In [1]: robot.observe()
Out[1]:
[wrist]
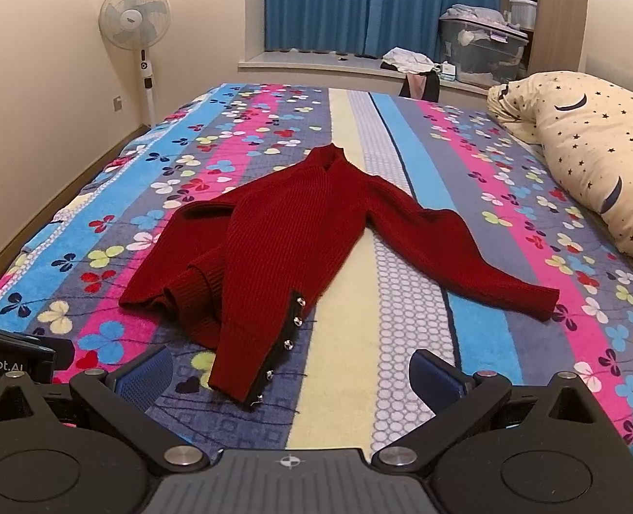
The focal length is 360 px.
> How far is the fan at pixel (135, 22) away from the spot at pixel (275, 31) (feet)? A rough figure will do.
About 4ft.
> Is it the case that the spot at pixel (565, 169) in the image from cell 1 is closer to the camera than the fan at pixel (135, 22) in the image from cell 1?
Yes
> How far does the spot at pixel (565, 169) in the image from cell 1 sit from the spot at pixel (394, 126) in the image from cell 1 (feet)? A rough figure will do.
Around 2ft, point to point.
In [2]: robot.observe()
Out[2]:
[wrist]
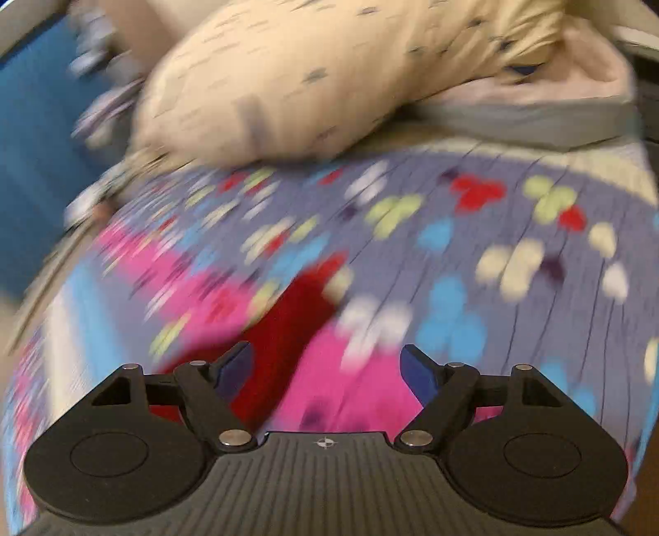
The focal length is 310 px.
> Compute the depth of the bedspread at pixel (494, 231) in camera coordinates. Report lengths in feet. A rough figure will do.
Around 1ft.
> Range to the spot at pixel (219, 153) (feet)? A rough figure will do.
Its depth is about 2ft.
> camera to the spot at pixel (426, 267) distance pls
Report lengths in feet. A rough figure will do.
Around 1ft.
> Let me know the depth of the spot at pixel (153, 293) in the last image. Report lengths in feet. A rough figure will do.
I'd say 2ft.
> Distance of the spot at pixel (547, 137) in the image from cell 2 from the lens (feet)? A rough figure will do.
It's 1ft away.
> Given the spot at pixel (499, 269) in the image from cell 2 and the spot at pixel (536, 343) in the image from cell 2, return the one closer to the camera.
The spot at pixel (536, 343) in the image from cell 2, it seems.
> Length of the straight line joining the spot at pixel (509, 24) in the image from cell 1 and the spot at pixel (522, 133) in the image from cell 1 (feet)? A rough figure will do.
Close to 4ft.
